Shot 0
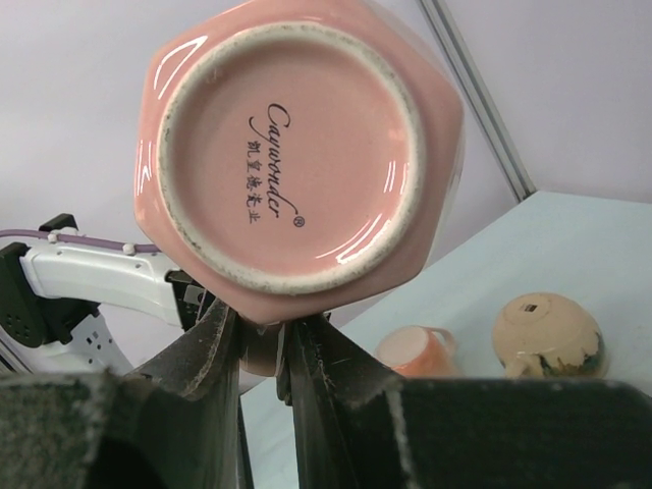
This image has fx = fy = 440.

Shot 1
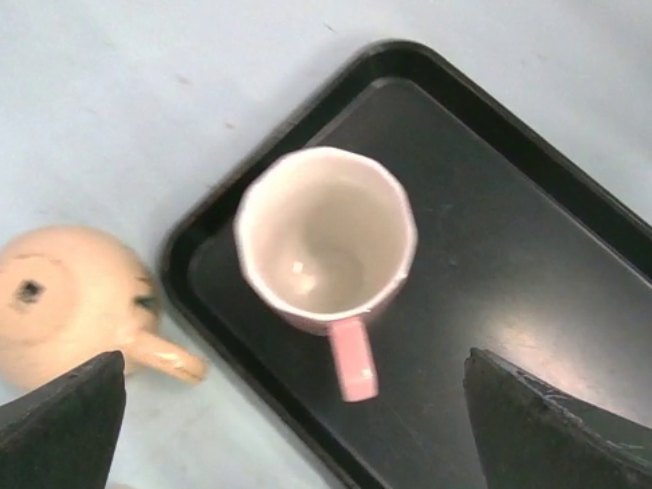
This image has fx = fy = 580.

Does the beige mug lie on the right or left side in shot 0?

Right.

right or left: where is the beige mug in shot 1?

Left.

